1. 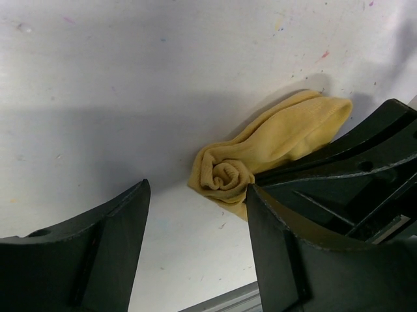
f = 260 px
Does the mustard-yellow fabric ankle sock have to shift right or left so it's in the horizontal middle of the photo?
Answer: left
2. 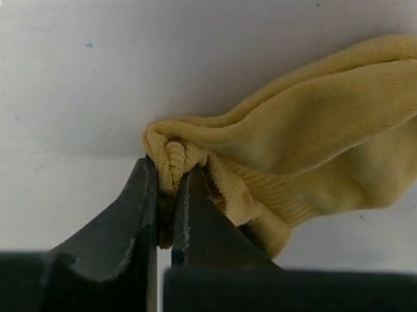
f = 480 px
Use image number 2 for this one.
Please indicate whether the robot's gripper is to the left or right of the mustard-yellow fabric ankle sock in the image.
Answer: left
